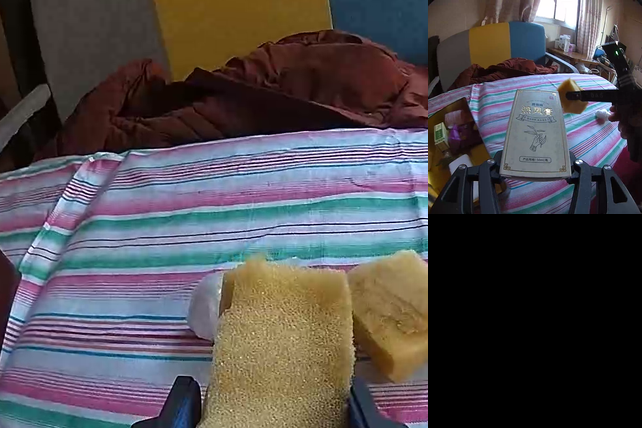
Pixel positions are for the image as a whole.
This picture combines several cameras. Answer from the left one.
Which one is farther, camera-wise: the brown jacket at [296, 84] or the surface at [198, 333]? Use a full sentence.
Of the two, the brown jacket at [296, 84] and the surface at [198, 333], the farther is the brown jacket at [296, 84].

Which one is farther, camera-wise: the surface at [82, 403] or the yellow sponge at [277, 384]? Use a full sentence.
Of the two, the surface at [82, 403] and the yellow sponge at [277, 384], the farther is the surface at [82, 403].

Which one is farther, camera-wise: the surface at [394, 282] or the surface at [62, 196]? Use a full sentence.
Of the two, the surface at [394, 282] and the surface at [62, 196], the farther is the surface at [62, 196].

